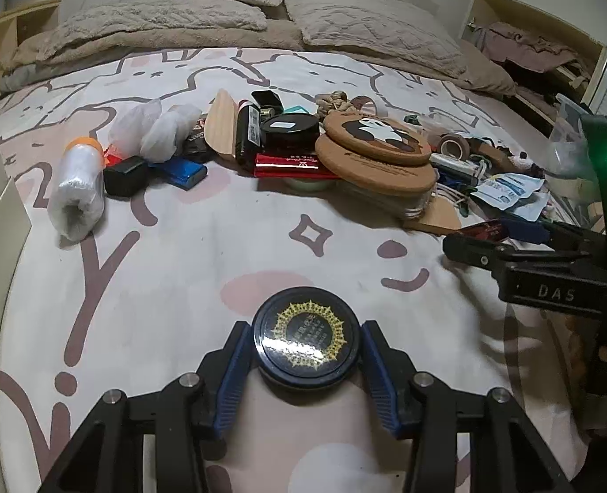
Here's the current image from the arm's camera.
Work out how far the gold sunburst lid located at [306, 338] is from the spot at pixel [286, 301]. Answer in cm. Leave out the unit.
2.0

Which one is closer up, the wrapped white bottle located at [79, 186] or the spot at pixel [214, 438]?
spot at pixel [214, 438]

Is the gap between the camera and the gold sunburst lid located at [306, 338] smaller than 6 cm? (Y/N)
N

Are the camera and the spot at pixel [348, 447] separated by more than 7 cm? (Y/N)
Y

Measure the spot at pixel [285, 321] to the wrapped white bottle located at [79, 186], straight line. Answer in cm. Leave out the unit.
15.2

